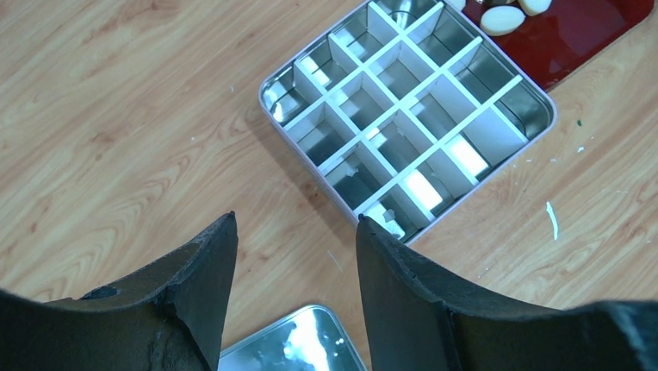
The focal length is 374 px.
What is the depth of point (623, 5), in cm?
35.5
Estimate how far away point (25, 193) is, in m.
0.385
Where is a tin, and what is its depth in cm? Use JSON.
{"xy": [401, 105], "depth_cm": 30.7}
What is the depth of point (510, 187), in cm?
33.5
